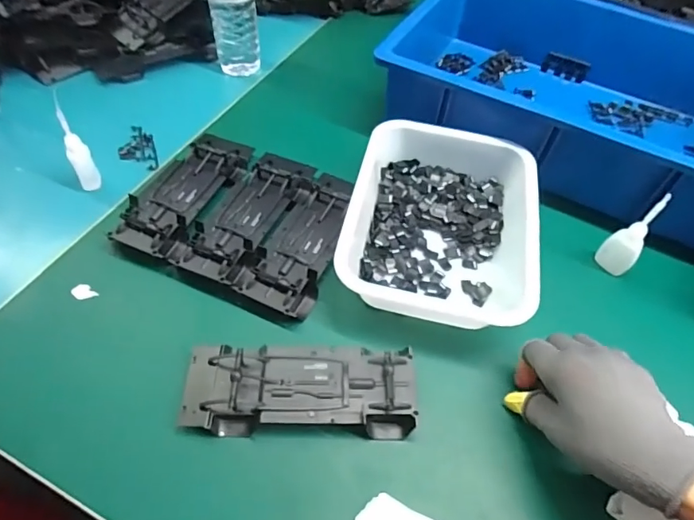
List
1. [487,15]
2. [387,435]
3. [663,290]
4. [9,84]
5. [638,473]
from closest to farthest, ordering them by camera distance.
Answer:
1. [638,473]
2. [387,435]
3. [663,290]
4. [9,84]
5. [487,15]

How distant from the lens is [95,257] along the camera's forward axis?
1.593 ft

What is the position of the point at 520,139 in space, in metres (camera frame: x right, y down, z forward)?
(0.199, -0.138, 0.546)

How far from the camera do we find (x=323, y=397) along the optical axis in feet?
1.316

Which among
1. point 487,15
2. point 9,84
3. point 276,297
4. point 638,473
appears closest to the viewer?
point 638,473

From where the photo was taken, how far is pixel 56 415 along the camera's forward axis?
1.346 feet

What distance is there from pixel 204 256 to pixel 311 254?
0.106m

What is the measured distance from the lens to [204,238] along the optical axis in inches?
19.36

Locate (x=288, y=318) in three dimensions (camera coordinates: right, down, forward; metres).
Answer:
(-0.056, 0.056, 0.457)

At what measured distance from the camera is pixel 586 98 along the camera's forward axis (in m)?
0.703

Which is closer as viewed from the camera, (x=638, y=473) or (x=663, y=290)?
(x=638, y=473)

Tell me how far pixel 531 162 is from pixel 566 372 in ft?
0.855

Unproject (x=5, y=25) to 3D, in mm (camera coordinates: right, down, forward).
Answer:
(-473, -326, 662)

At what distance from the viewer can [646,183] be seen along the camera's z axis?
20.59 inches

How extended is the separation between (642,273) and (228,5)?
610 mm

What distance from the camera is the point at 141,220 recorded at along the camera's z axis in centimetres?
49.0

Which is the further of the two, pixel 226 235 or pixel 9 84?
pixel 9 84

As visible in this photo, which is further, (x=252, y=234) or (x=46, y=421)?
(x=252, y=234)

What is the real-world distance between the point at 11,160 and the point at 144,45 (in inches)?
10.08

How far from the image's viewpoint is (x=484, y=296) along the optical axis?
0.491 metres

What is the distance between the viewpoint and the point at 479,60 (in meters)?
0.743

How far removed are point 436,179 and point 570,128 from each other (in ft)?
0.495

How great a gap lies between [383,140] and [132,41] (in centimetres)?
42.7
